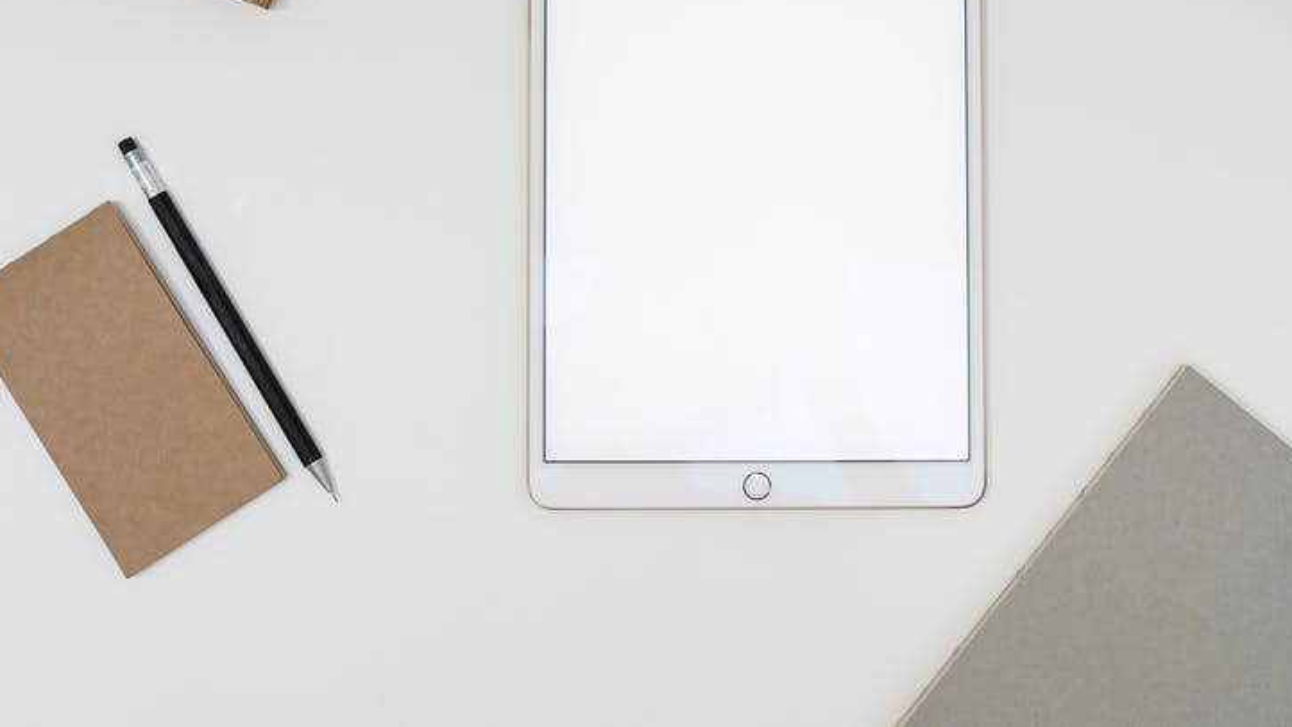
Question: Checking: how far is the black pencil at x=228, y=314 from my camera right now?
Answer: 62.3 centimetres

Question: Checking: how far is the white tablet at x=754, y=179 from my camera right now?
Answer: 63.0 centimetres

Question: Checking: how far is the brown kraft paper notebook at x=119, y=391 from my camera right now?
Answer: 62.6 centimetres

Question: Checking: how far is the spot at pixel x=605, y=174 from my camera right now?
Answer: 62.8 centimetres

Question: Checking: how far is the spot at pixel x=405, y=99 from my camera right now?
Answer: 63.3 centimetres

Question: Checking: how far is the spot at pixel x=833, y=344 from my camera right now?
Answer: 62.8 centimetres

